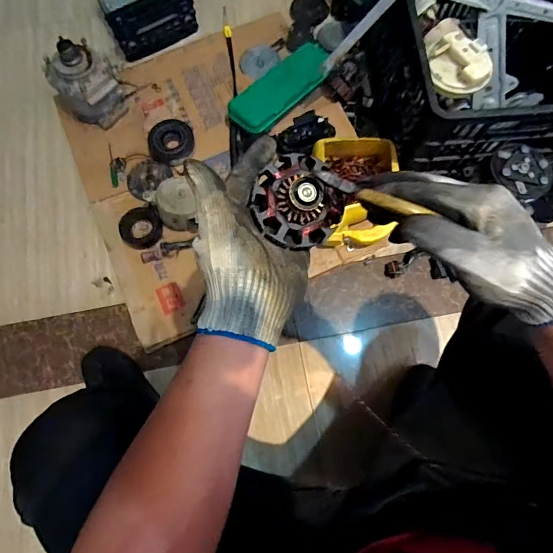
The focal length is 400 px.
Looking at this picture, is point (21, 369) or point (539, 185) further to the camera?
point (21, 369)

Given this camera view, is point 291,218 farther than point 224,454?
Yes

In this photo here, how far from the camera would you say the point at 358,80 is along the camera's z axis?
1.020m

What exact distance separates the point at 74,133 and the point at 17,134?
0.496 ft

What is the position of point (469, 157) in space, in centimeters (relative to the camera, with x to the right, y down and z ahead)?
(38.5, -23.8, 79.6)

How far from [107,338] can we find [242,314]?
66.3 centimetres

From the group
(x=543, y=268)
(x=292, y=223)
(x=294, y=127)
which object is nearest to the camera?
(x=543, y=268)

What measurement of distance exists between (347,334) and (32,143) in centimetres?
90.0

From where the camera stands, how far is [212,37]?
1073mm

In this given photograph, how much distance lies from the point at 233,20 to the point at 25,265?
0.833 metres

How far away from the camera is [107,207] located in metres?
0.915

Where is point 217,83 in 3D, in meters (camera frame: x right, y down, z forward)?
(-0.151, -0.491, 1.014)

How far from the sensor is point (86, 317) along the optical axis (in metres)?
0.854

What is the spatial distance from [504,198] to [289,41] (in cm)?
95.2

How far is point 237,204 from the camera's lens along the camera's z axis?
0.325 meters

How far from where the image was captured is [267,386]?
0.803 meters

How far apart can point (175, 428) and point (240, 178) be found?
19.9cm

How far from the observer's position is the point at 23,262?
0.906m

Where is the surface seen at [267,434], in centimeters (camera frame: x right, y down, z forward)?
(-1.8, 30.8, 77.6)

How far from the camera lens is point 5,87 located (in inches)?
41.79

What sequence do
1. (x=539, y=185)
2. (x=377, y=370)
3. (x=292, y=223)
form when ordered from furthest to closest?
(x=377, y=370) > (x=539, y=185) > (x=292, y=223)

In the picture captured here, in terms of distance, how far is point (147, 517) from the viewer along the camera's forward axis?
25.6 cm

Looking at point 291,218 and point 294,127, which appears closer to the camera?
point 291,218
